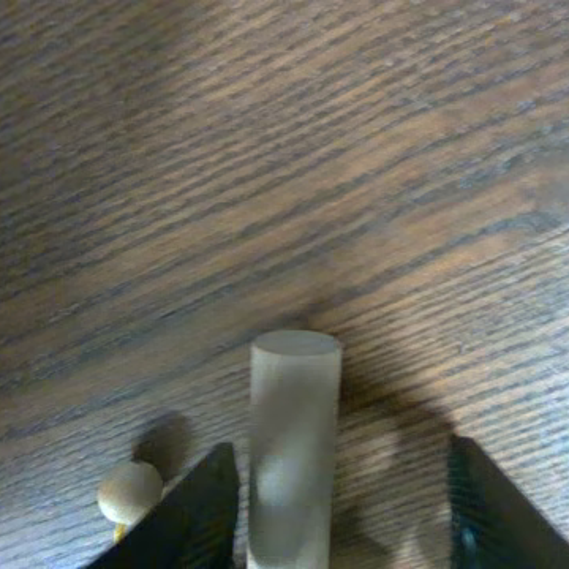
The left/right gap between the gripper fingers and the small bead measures 4 cm left.
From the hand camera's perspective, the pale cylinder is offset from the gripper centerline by 1 cm up.
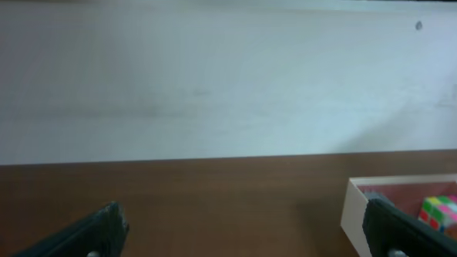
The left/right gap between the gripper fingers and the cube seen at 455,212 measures 31 cm right.
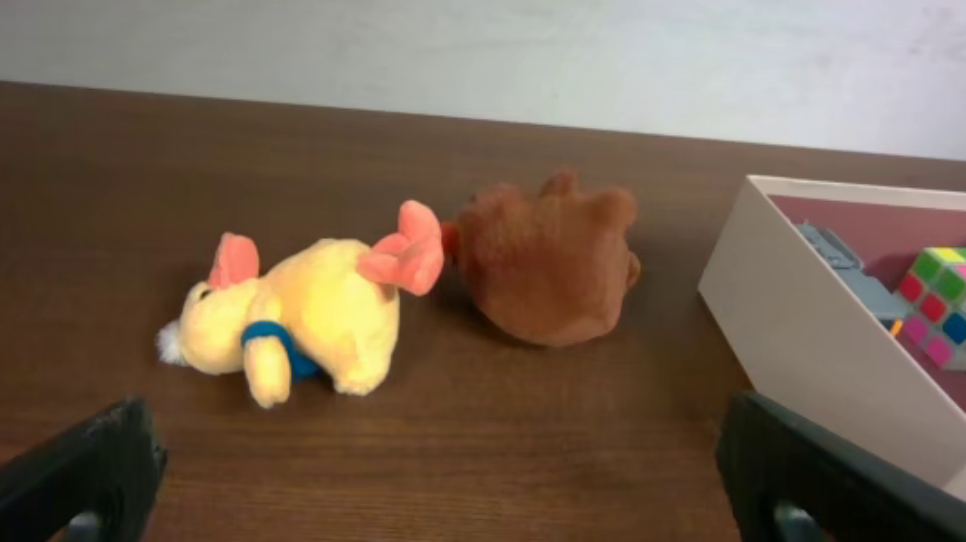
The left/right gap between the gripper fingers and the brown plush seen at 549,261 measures 6 cm right.
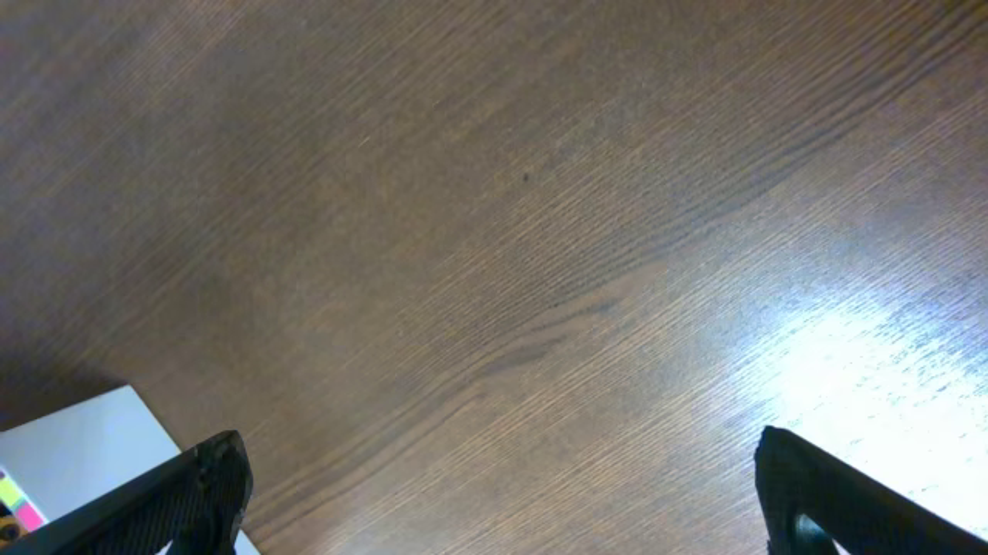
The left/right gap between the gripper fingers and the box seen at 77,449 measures 23 cm left.
